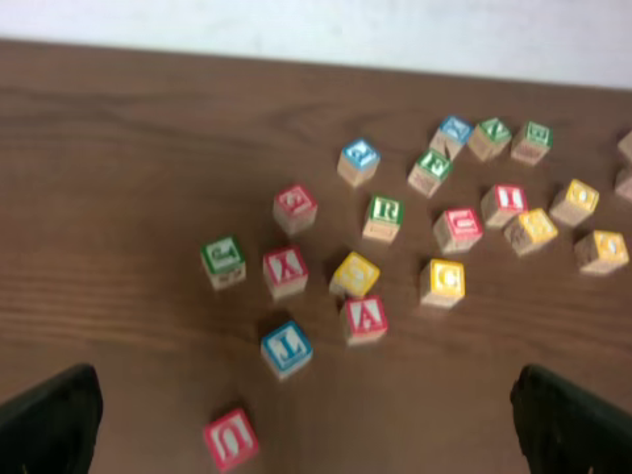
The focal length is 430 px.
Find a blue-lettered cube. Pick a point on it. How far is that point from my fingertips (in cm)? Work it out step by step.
Where the fingertips would meet: at (299, 388), depth ≈ 9.5 cm
Blue-lettered cube: at (287, 348), depth ≈ 32.8 cm
Forward = object depth − fingertip depth = 32.8 − 9.5 = 23.3 cm
Right of the fingertips ≈ -1.1 cm
Down from the fingertips ≈ 5.1 cm
Total distance = √(forward² + right² + down²) = √(23.3² + (-1.1)² + 5.1²) = 23.9 cm
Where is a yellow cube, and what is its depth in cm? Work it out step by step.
Position in the image: (357, 274)
Edges: (344, 294), (366, 260)
Apparent size = √((366 − 344)² + (294 − 260)²) = 40 px
Actual size ≈ 3.5 cm
Distance = focal length × actual size ÷ apparent size = 430 × 3.5 ÷ 40 = 37.6 cm
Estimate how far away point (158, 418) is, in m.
0.323
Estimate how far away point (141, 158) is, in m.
0.431
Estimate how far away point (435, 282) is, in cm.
36.7
